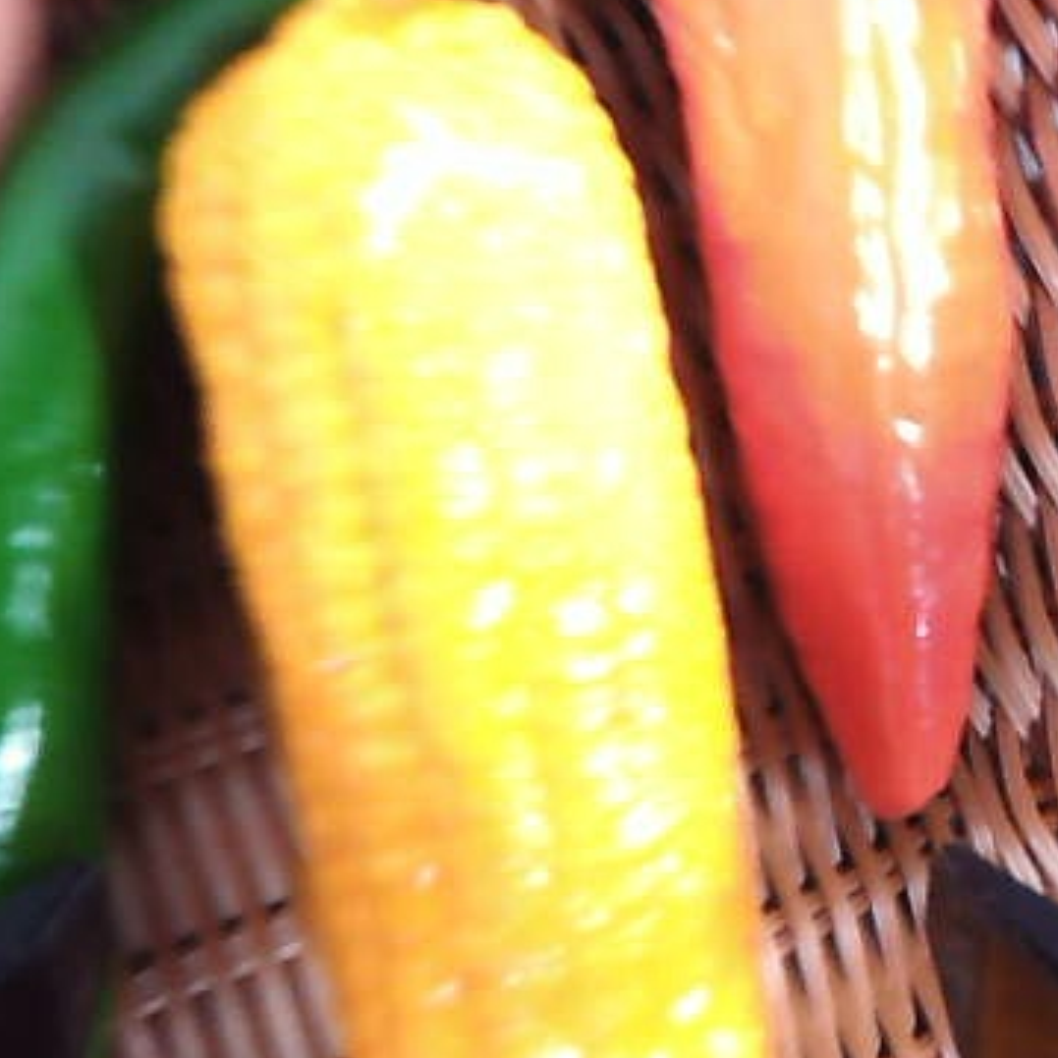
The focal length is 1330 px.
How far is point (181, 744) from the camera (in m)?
0.160
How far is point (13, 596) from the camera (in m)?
0.131
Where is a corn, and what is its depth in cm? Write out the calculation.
Location: (405, 234)
Endpoints: (272, 689), (715, 592)
Apparent size = √((715 − 272)² + (689 − 592)²) = 453 px
Real size ≈ 4.4 cm
Depth = focal length × real size ÷ apparent size = 1330 × 4.4 ÷ 453 = 12.9 cm
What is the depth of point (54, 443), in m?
0.135
